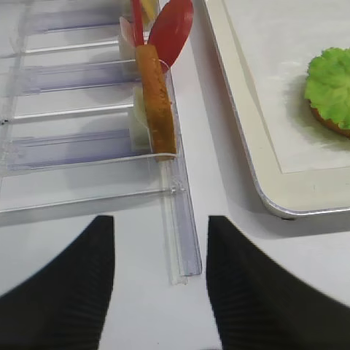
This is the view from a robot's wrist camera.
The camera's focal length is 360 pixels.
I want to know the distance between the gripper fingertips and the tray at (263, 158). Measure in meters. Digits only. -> 0.233
